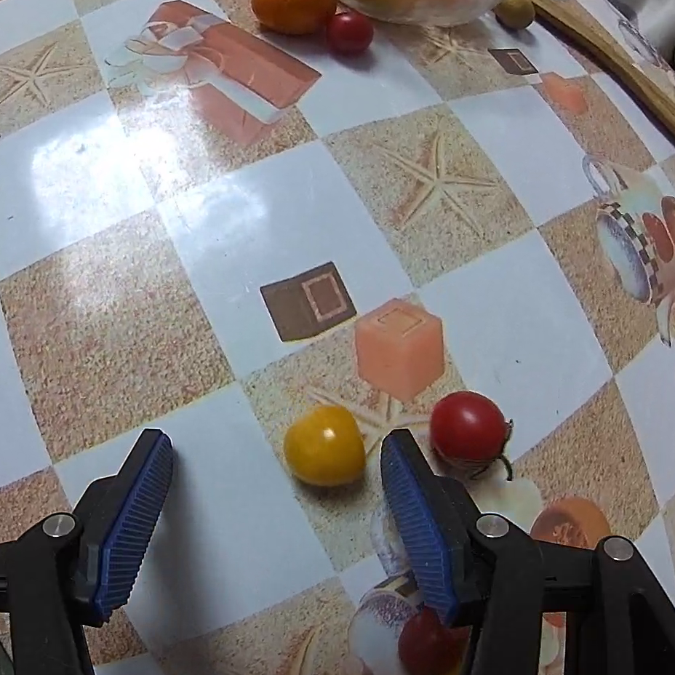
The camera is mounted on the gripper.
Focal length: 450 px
From which side of the photo should a sideways-moving cover start so that the red cherry tomato at (468, 427) stays visible longer than the yellow cherry tomato at (324, 445), right or left?
Answer:
Left.
Could the gripper sweep through the whole left half of the photo and hit the red cherry tomato at (468, 427)?
Answer:
No.
